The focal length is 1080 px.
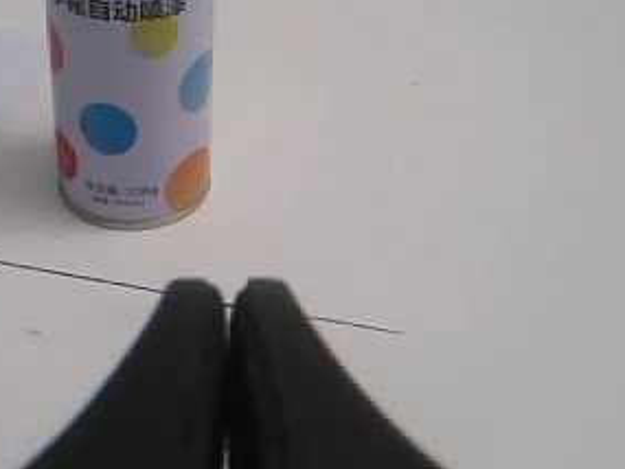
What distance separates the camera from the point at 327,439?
0.09 meters

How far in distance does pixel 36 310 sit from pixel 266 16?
23.2cm

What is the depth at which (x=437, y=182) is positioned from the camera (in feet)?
1.46

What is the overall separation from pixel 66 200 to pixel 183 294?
0.30 metres

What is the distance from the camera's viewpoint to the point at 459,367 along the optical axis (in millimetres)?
369

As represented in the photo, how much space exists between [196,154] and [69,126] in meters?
0.05

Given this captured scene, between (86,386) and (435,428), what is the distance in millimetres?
110

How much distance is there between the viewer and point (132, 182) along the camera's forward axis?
0.40 m

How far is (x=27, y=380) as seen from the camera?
13.70 inches

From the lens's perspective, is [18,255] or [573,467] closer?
[573,467]

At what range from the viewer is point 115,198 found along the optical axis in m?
0.40

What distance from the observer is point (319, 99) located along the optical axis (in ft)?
1.59

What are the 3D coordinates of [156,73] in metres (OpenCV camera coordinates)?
(-0.054, -0.056, 0.368)

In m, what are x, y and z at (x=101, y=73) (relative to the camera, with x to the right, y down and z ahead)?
(-0.072, -0.055, 0.364)

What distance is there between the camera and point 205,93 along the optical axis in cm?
39.4

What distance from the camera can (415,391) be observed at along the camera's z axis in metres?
0.36

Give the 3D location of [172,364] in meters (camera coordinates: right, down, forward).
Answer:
(-0.014, 0.013, 0.106)

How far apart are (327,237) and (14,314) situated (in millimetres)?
120
